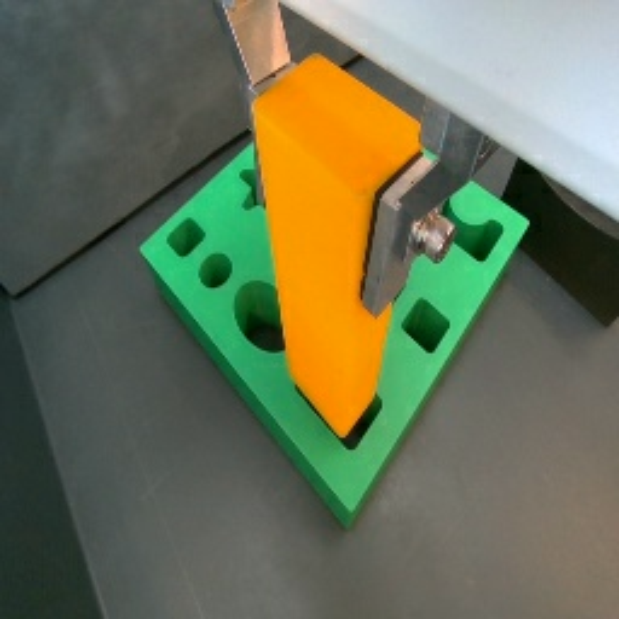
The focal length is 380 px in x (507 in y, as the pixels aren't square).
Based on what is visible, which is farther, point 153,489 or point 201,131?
point 201,131

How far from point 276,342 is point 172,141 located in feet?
0.69

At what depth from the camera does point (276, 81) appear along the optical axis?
13.3 cm

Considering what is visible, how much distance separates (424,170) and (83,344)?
1.080ft

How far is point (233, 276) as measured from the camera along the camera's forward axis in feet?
0.97

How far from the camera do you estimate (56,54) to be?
352mm

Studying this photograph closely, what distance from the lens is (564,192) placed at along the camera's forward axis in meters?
0.38

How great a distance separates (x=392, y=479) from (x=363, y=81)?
1.203ft

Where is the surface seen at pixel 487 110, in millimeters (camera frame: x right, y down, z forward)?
(34, -28, 68)

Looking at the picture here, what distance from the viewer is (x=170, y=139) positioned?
1.316ft

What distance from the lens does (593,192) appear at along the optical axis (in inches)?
2.46

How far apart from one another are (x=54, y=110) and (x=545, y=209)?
0.45 metres

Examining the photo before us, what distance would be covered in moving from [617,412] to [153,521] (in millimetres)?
354

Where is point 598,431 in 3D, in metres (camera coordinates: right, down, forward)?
(0.223, 0.067, 0.282)

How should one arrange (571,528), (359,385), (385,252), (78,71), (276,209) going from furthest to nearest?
(78,71) → (571,528) → (359,385) → (276,209) → (385,252)

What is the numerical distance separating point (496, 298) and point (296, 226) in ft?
0.86

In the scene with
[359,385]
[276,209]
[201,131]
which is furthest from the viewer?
[201,131]

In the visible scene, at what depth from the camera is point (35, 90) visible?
34.7cm

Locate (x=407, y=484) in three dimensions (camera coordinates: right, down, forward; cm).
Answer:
(7.6, 9.4, 27.4)

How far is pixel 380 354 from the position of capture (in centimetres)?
19.5

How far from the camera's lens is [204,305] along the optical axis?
11.29 inches

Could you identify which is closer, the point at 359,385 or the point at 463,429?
the point at 359,385

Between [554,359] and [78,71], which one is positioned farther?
[78,71]
